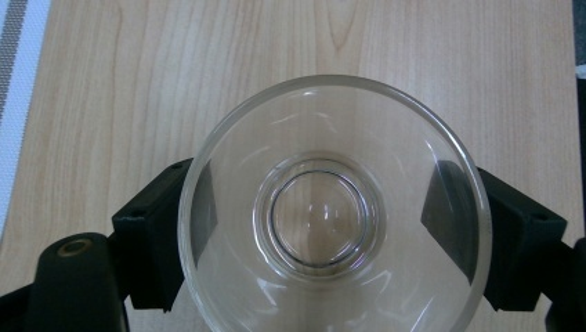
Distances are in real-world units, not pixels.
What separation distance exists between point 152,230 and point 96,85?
143mm

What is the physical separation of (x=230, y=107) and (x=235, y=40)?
3.9cm

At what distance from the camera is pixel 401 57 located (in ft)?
0.539

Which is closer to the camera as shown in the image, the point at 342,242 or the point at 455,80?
the point at 342,242

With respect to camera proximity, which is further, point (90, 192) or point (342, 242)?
point (90, 192)

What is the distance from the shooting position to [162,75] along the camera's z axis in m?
0.168

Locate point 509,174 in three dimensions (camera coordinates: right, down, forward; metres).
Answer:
(0.111, 0.004, 0.153)

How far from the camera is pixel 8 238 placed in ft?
0.518

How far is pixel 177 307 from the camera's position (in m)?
0.146

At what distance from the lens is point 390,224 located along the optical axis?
13.5 centimetres

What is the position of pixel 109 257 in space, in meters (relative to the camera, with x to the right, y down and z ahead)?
(-0.038, 0.019, 0.062)

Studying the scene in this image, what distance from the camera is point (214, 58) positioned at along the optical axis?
6.62 inches

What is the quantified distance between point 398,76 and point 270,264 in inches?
4.67

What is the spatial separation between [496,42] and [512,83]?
25mm

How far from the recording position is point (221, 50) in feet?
0.554

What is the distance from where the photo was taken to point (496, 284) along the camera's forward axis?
0.073 metres

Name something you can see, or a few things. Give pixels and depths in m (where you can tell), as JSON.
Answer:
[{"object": "clear drinking glass", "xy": [325, 213]}, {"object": "wooden table", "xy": [208, 68], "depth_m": 0.168}]

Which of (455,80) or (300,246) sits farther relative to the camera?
(455,80)
